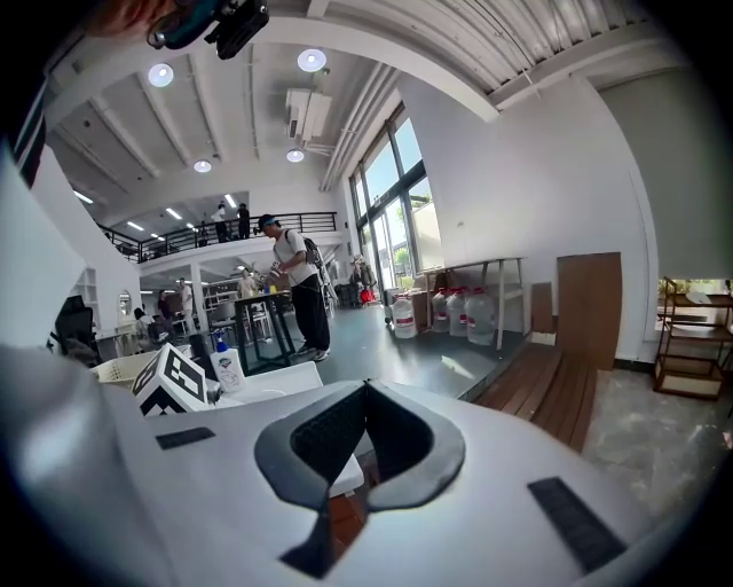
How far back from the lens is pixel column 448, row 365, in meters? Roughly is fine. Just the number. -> 1.20
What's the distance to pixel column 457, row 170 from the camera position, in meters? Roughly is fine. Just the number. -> 1.80
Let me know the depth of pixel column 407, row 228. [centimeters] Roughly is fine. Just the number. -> 325
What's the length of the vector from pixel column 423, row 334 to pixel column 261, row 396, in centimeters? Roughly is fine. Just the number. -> 191
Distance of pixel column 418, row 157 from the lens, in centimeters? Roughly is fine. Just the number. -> 266
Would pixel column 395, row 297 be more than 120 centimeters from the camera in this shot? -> Yes.
